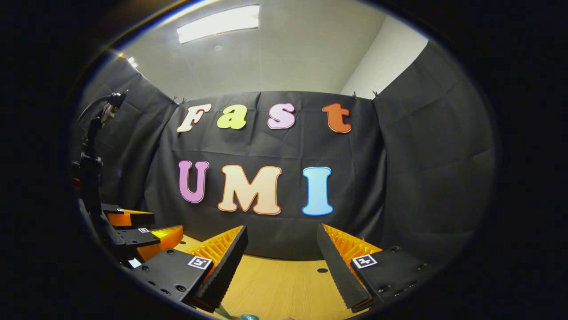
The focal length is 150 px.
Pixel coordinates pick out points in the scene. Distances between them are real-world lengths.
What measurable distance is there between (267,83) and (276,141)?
2048 millimetres

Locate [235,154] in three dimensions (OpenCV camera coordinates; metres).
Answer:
(-0.301, -0.062, 0.851)

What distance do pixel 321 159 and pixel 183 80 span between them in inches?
121.27

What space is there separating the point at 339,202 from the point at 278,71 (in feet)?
7.830

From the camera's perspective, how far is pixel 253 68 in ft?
6.094

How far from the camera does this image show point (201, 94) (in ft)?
7.894

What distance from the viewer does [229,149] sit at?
0.866 meters

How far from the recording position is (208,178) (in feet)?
2.598

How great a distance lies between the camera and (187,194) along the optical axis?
2.434 ft

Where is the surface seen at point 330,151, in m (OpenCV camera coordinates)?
(0.297, -0.085, 0.863)

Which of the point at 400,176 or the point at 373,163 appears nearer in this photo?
the point at 400,176

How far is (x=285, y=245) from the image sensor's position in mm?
683

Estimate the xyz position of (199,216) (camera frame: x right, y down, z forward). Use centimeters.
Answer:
(-52.4, 37.0, 72.0)

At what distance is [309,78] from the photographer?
6.798 feet

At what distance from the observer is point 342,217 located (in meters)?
0.726

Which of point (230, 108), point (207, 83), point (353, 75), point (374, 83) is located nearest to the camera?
point (230, 108)

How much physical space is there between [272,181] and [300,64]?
2169mm

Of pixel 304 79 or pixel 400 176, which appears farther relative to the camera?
pixel 304 79

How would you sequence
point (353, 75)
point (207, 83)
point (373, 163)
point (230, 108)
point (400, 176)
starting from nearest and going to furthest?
point (400, 176)
point (373, 163)
point (230, 108)
point (353, 75)
point (207, 83)

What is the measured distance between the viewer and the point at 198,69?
65.20 inches

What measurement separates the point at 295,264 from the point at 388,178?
2.778 ft

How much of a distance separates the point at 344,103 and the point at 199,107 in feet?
4.100
